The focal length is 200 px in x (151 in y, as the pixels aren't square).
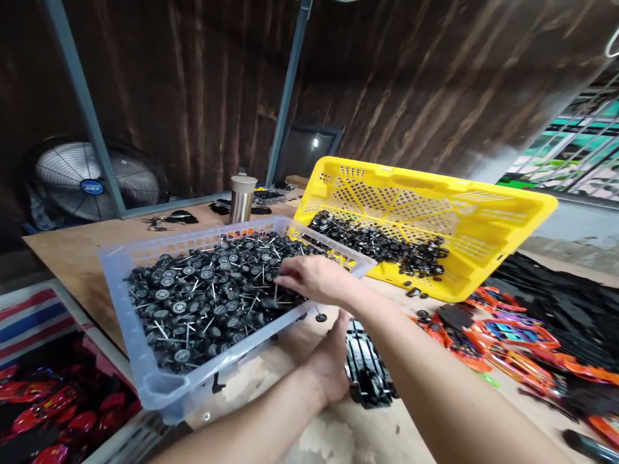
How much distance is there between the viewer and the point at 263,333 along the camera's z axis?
22.8cm

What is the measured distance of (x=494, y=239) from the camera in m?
0.523

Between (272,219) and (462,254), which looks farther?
(462,254)

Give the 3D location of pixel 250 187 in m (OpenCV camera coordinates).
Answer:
(-0.181, -0.177, 0.575)

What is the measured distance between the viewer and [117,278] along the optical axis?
9.87 inches

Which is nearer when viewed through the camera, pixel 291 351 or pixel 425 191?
pixel 291 351

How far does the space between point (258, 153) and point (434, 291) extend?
6.778ft

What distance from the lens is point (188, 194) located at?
4.921 ft

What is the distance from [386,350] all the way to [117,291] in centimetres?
31.8

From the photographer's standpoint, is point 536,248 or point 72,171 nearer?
point 72,171

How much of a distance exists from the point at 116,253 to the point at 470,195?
75.4 cm

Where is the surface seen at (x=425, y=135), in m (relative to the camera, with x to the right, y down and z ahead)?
(0.903, -1.027, 1.746)

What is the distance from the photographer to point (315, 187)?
22.21 inches

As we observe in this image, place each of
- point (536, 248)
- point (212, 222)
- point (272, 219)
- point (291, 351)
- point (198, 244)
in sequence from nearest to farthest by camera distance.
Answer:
point (291, 351), point (198, 244), point (272, 219), point (212, 222), point (536, 248)

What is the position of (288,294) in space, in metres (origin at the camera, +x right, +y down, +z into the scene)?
(-0.036, 0.132, 0.323)

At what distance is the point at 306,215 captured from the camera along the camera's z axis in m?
0.609

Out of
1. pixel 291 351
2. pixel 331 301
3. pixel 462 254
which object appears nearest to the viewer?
pixel 331 301

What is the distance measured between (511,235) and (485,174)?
166.7cm

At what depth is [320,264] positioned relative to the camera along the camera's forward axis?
0.263 m

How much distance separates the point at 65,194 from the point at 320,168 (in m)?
1.023

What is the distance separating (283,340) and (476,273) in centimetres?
47.7

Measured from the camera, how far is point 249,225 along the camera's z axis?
49.6 centimetres

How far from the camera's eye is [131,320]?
0.642 ft
